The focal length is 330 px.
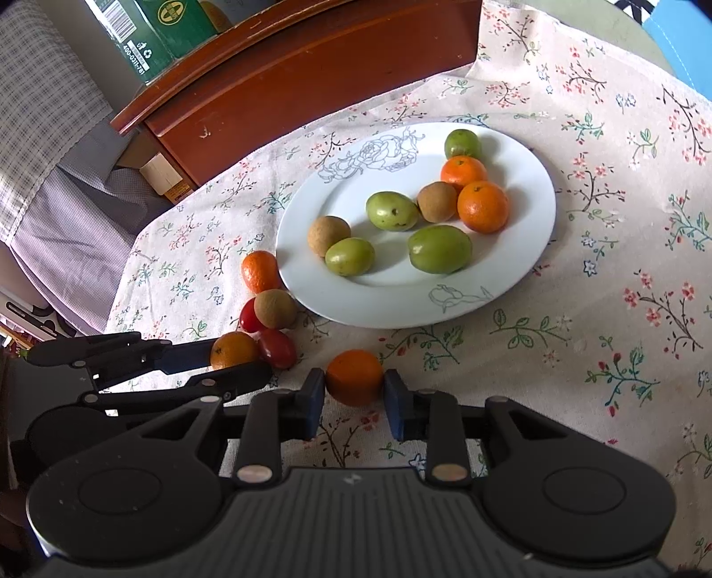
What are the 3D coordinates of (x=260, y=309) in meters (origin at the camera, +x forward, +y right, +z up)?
(0.210, -0.059, -0.007)

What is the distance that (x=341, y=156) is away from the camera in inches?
11.36

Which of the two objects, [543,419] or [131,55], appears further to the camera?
[131,55]

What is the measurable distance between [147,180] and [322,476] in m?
0.64

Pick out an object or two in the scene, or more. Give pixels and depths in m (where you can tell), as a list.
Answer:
- tangerine (234,351): 0.197 m
- green box (147,30)
- brown wooden cabinet (289,75): 0.306 m
- brown fruit (276,308): 0.207 m
- white plate (525,248): 0.169 m
- floral cloth (600,311): 0.142 m

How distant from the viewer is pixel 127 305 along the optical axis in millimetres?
341

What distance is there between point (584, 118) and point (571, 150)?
4.9 centimetres

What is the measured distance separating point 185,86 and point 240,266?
0.23 meters

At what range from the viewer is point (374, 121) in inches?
12.98

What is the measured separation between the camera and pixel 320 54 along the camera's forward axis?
289mm

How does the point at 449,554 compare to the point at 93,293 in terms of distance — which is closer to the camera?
the point at 449,554

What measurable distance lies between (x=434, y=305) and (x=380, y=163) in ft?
0.53

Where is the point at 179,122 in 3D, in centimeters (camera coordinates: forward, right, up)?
(32.6, -21.2, 21.9)

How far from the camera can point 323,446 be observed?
16.6cm

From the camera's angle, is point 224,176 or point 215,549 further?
point 224,176

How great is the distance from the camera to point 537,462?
55 mm

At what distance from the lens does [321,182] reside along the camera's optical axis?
280mm

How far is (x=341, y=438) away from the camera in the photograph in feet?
0.54
